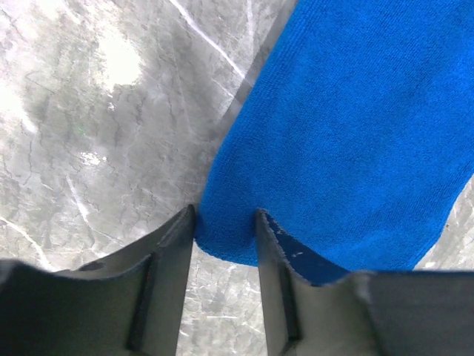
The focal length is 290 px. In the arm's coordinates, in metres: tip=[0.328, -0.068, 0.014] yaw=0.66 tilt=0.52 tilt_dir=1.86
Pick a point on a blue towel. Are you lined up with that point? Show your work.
Blue towel: at (349, 141)
Spot straight below the gripper: (224, 214)
Offset right in the image: about 0.065 m
Offset up in the image: about 0.036 m
Image right, in the arm's axes = (cos(yaw), sin(yaw)) = (cos(0.66), sin(0.66)) = (0.790, 0.613)
Image up, in the arm's axes = (-sin(yaw), cos(yaw)) = (-0.613, 0.790)
Move = offset right * image right + offset up * image up = 0.065 * (0.790, 0.613) + 0.036 * (-0.613, 0.790) = (0.029, 0.068) m
Target = tip + move = (0.328, -0.068) + (0.029, 0.068) = (0.357, 0.000) m
Distance to move = sqrt(0.029^2 + 0.068^2) = 0.074 m
Lined up (within 0.02 m)? 0.074 >= 0.02, so no
